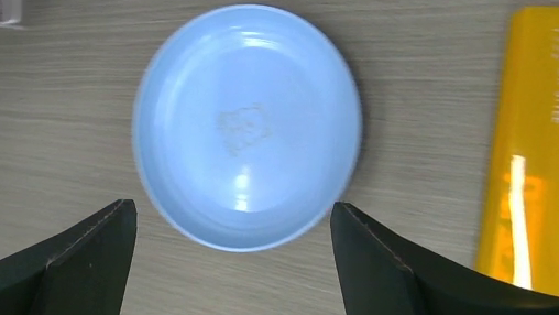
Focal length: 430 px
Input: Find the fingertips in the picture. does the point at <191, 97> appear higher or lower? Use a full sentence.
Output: In the picture, the point at <191, 97> appears higher than the fingertips.
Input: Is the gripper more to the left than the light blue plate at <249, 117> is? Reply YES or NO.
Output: YES
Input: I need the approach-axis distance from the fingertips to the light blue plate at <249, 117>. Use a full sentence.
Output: Measured along the approach axis, the fingertips are short of the light blue plate at <249, 117> by 17.5 cm.
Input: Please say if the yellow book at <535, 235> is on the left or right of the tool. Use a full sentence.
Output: With respect to the fingers, the yellow book at <535, 235> is located on the right.
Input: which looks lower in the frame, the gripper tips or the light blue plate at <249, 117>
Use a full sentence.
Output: The gripper tips are lower in the frame.
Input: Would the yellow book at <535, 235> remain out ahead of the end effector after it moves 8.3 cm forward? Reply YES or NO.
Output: NO
